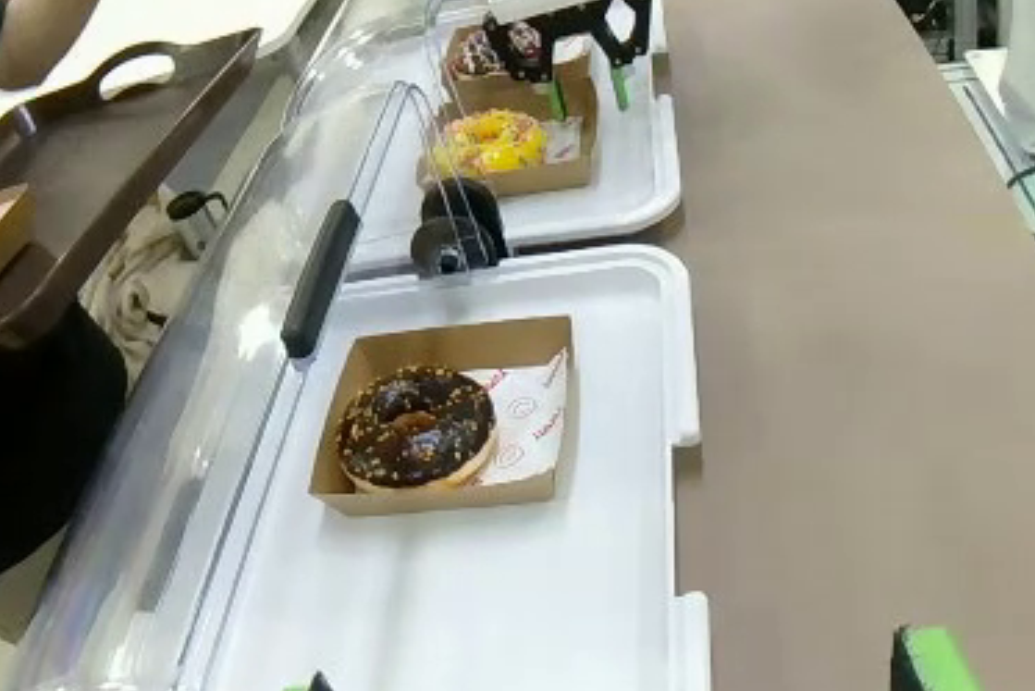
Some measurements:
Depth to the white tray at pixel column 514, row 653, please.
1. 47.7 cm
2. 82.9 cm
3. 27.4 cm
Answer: 1.
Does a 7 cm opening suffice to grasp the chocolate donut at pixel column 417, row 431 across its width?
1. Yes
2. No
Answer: 2.
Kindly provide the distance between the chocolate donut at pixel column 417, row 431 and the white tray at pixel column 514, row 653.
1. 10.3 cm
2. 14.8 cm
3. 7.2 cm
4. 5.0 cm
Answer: 2.
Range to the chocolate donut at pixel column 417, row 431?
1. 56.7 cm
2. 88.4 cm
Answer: 1.
